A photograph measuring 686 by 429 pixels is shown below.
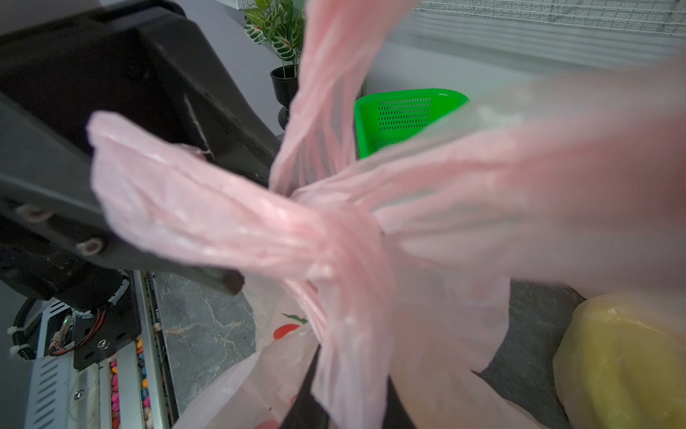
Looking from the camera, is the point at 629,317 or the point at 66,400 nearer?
the point at 629,317

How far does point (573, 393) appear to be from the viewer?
233 mm

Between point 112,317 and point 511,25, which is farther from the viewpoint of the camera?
point 511,25

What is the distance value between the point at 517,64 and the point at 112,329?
0.81 metres

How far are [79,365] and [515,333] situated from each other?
563 millimetres

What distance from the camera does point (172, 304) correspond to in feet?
1.19

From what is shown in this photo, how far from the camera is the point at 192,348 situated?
31.9 cm

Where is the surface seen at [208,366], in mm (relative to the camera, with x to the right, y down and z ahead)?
(-172, 186, 303)

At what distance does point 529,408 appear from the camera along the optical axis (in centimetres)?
25.7

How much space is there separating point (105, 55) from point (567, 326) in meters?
0.47

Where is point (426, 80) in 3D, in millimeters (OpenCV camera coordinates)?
(221, -324, 654)

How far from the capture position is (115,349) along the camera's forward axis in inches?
12.68

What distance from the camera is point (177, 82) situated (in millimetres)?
80

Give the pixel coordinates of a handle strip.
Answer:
(345, 334)

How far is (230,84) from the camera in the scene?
0.259 feet

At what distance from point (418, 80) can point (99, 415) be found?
2.754ft

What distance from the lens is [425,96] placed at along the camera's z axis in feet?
1.97

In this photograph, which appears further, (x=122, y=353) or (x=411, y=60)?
(x=411, y=60)
